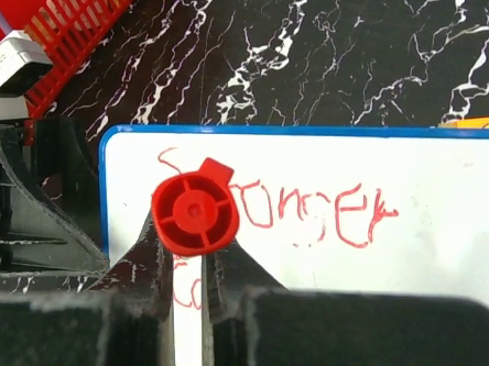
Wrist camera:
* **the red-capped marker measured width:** 16 mm.
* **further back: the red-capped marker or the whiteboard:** The whiteboard.
